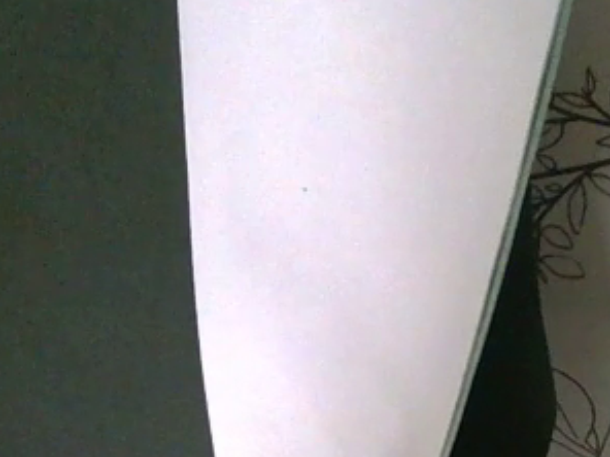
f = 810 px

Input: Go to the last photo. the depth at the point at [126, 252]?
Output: Around 132 mm
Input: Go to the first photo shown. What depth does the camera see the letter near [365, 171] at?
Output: Around 98 mm
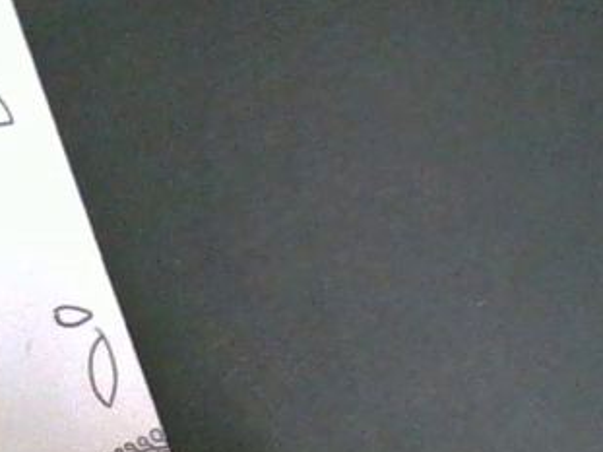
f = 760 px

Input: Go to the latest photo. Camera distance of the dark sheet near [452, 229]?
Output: Around 98 mm
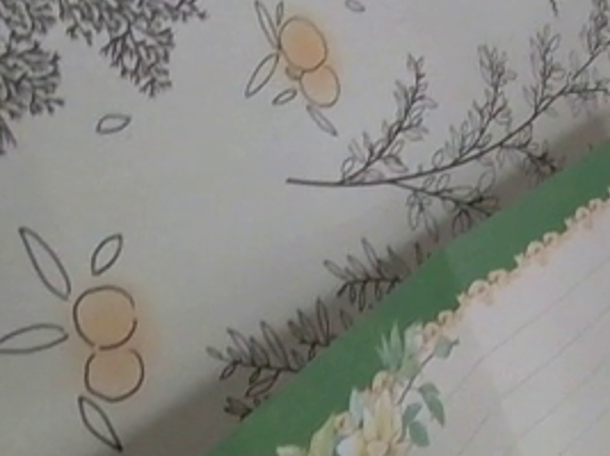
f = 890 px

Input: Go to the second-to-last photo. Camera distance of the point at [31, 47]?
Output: Around 80 mm
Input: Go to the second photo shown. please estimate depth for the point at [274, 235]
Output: Around 88 mm
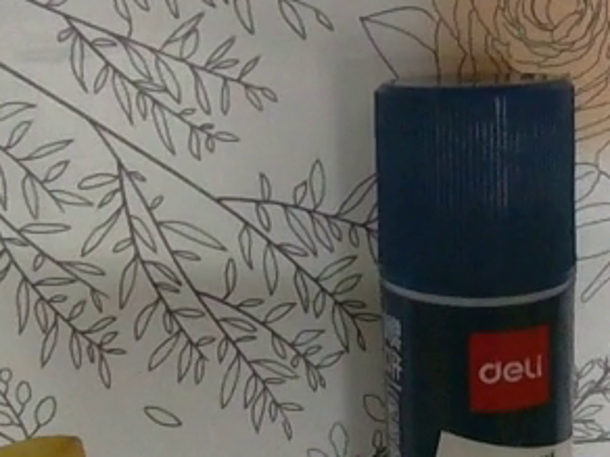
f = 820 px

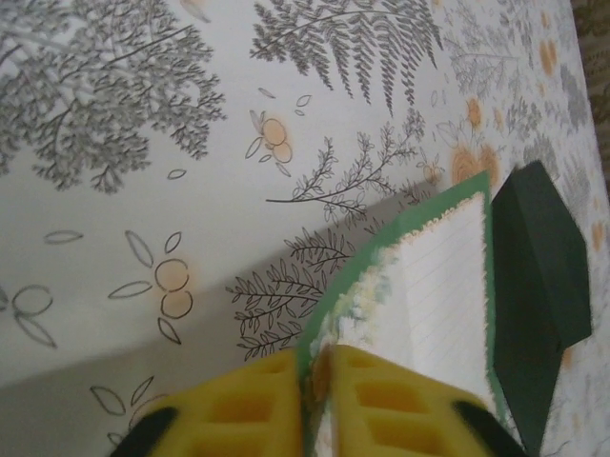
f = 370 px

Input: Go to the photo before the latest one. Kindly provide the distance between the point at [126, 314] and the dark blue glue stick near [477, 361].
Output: Around 53 mm
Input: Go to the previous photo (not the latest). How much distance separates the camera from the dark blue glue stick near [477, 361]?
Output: Around 97 mm
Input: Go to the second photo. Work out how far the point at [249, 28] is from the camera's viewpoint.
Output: Around 88 mm
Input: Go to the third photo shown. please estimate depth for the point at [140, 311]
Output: Around 131 mm
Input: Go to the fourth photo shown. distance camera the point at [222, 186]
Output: Around 117 mm
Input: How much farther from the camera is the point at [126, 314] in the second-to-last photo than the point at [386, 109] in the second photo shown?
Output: 27 mm
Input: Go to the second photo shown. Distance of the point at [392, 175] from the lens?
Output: Around 95 mm
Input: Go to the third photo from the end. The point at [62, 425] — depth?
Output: Around 121 mm
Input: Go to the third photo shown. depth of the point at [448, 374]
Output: Around 149 mm
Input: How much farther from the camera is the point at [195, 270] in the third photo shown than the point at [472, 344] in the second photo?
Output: 39 mm
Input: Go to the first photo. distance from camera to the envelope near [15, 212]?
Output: Around 148 mm
